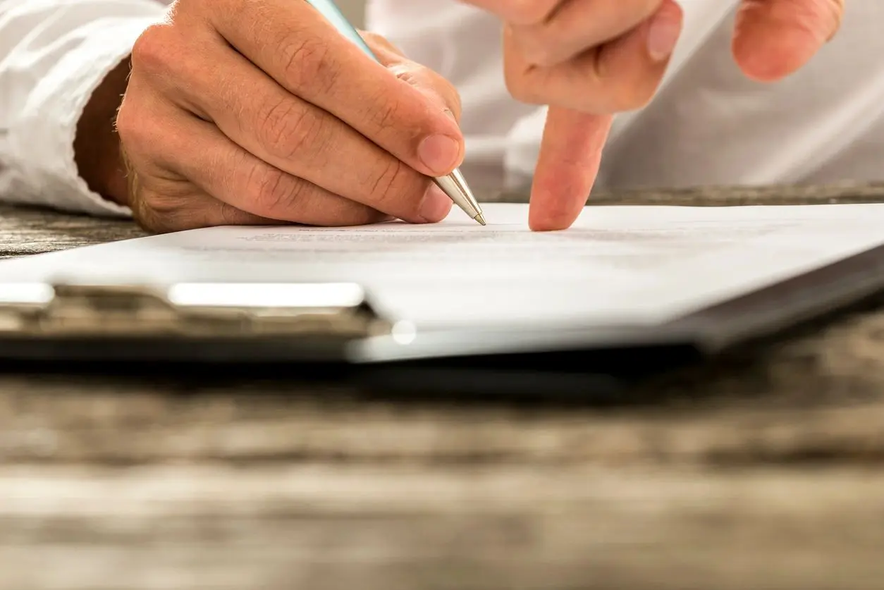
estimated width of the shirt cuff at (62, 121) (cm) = 6.3
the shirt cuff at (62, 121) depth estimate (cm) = 51.8
